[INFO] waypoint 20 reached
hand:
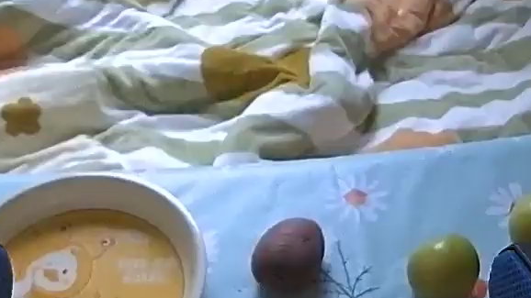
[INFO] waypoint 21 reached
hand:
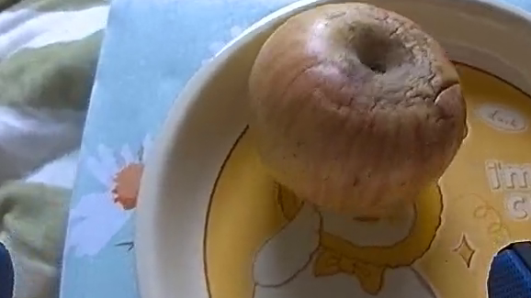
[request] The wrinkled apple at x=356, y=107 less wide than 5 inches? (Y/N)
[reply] Y
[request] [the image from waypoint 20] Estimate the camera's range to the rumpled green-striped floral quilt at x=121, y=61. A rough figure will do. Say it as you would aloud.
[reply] thirty-six inches
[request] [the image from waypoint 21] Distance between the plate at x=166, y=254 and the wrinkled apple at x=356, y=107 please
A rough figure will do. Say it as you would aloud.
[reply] three inches
